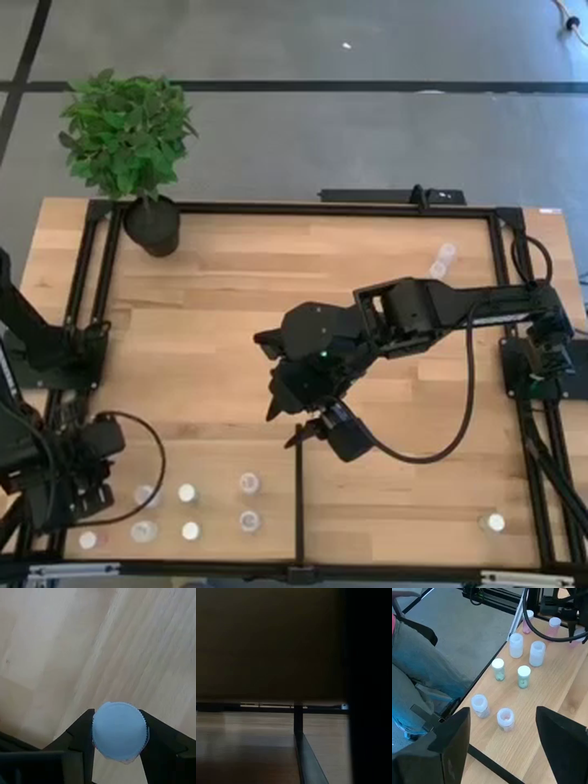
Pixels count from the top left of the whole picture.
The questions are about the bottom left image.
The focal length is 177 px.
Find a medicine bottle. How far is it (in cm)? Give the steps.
Location: (119, 732)
Edges: (95, 712), (142, 749)
Span in the image = sqrt((142 - 95)^2 + (749 - 712)^2) = 60 px
Physical span: about 2.7 cm
Depth = focal length * physical span / span in the image = 177 * 2.7 / 60 = 8.0 cm
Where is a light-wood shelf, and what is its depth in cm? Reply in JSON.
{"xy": [59, 652], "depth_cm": 18.7}
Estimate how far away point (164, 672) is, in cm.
14.3
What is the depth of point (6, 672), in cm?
19.1
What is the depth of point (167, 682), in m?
0.14
